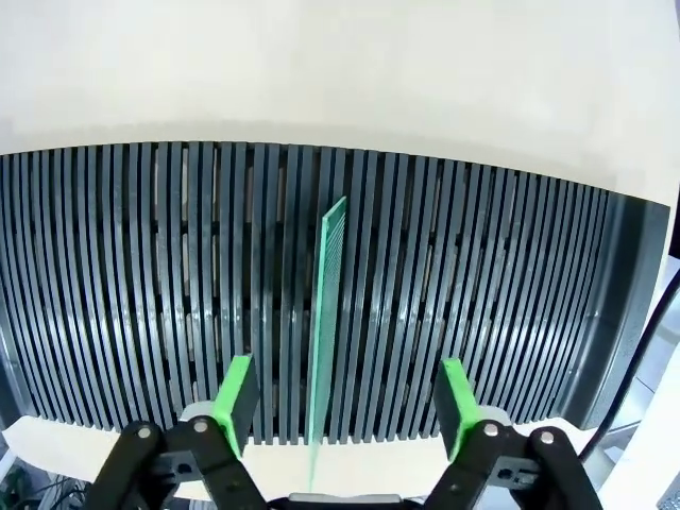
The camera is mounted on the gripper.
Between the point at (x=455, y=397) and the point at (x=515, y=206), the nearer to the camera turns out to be the point at (x=455, y=397).
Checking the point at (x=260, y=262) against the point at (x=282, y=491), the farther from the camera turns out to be the point at (x=282, y=491).
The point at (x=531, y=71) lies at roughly 19.6 cm from the camera.
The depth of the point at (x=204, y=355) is 19.9 cm.
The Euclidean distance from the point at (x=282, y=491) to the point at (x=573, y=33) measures 40.0 cm.
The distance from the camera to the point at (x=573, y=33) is 19.0 cm.
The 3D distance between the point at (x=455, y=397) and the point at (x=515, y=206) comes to 12.8 cm.
